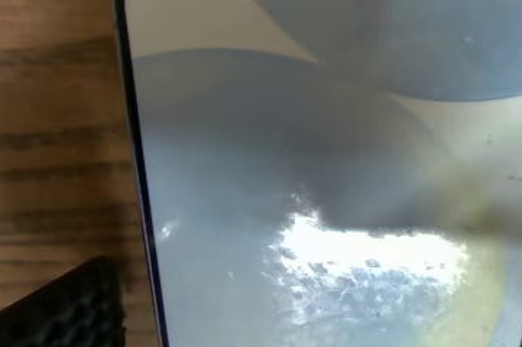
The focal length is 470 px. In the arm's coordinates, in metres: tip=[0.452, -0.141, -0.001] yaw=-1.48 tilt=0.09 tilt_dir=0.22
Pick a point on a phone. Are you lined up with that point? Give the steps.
Phone: pixel (365, 78)
Going straight down, the gripper lands at: (314, 282)
Gap right in the picture: about 0.008 m
Gap up in the picture: about 0.044 m
Picture right, in the arm's axes = (cos(yaw), sin(yaw)) = (cos(-1.48), sin(-1.48)) = (0.091, -0.996)
Picture up, in the arm's axes = (-sin(yaw), cos(yaw)) = (0.996, 0.091)
Move = gap right * picture right + gap up * picture up = 0.008 * (0.091, -0.996) + 0.044 * (0.996, 0.091) = (0.045, -0.004) m
Goal = tip + move = (0.452, -0.141) + (0.045, -0.004) = (0.497, -0.145) m
Length of the move = sqrt(0.045^2 + (-0.004)^2) = 0.045 m
Lined up (within 0.02 m)? 0.045 >= 0.02, so no
